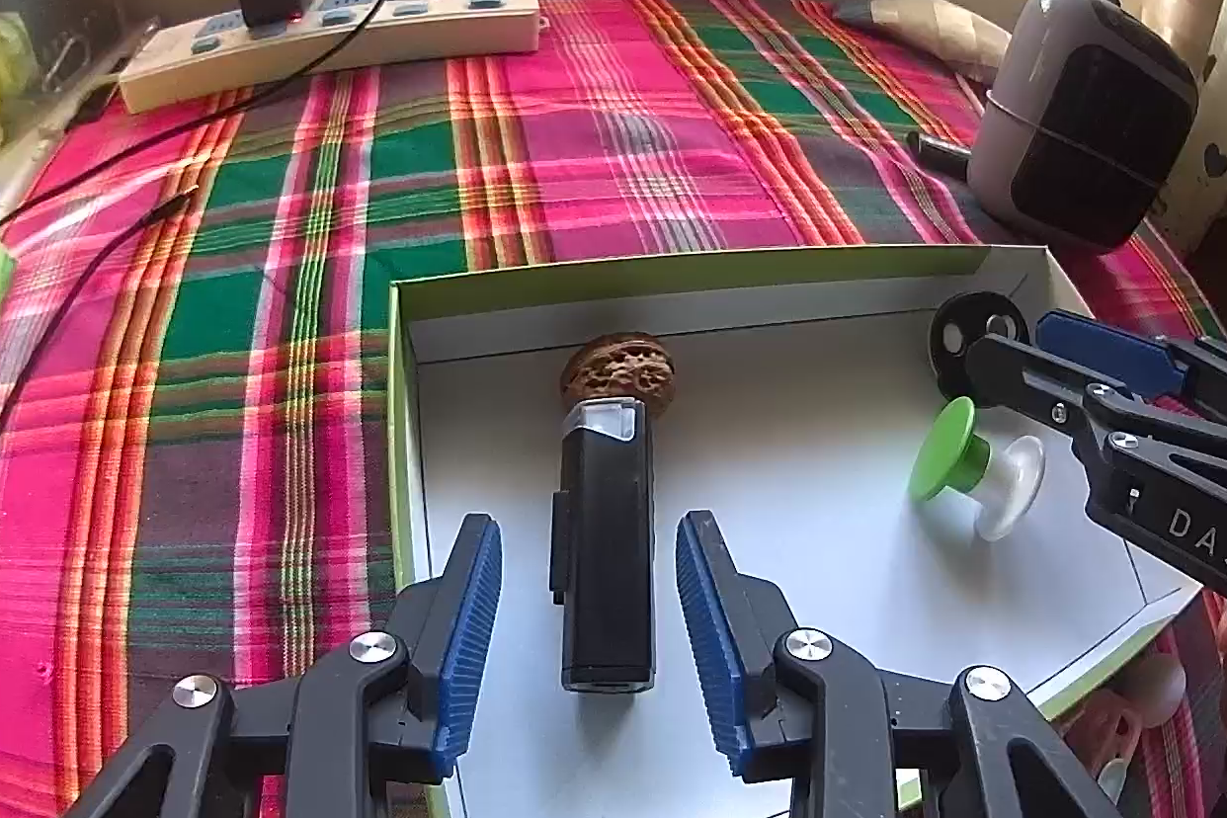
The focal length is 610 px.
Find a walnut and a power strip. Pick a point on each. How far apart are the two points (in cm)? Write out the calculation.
Walnut: pixel (616, 370), depth ≈ 15.1 cm
Power strip: pixel (328, 35), depth ≈ 26.5 cm
Difference across the image ≈ 22.9 cm
Depth difference = 26.5 − 15.1 = 11.4 cm
Distance = √(difference across the image² + depth difference²) = √(22.9² + 11.4²) = 25.6 cm
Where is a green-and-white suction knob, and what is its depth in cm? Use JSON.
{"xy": [969, 464], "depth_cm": 14.4}
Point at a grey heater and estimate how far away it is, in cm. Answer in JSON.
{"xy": [1079, 119], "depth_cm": 18.8}
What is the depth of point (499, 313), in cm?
16.5
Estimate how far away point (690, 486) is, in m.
0.16
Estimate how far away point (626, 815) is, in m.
0.11
